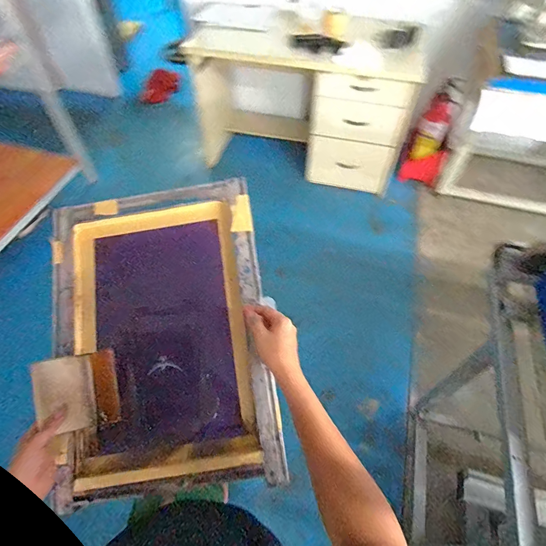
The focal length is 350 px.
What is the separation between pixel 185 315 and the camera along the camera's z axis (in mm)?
681

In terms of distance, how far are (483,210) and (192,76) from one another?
6.002ft

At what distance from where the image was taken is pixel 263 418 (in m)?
0.59

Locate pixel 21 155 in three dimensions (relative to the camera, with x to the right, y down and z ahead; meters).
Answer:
(-1.381, -0.644, 1.932)

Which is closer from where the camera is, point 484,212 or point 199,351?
point 199,351

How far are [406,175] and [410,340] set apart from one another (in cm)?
106.5

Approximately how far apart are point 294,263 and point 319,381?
68.5 cm

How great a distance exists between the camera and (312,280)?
199.0 cm

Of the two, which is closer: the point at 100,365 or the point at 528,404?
the point at 100,365

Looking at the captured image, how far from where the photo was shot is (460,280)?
1.69 metres

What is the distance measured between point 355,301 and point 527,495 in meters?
1.23

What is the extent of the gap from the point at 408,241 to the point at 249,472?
165.6 centimetres

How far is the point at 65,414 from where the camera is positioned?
0.56 metres

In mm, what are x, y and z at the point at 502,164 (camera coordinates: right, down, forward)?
(1394, -661, 2137)

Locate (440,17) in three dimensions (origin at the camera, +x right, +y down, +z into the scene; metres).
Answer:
(0.881, -1.342, 1.843)

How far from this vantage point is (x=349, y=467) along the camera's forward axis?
0.44 meters

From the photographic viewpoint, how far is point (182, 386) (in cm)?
64.3

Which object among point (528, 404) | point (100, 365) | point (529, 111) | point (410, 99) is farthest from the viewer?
point (410, 99)

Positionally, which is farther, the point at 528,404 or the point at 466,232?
the point at 466,232

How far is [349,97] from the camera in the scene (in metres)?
1.72

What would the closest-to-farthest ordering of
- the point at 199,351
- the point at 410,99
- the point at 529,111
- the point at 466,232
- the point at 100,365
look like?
1. the point at 100,365
2. the point at 199,351
3. the point at 529,111
4. the point at 410,99
5. the point at 466,232

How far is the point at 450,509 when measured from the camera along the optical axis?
108.1 centimetres

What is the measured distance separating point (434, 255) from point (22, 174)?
2.29 m
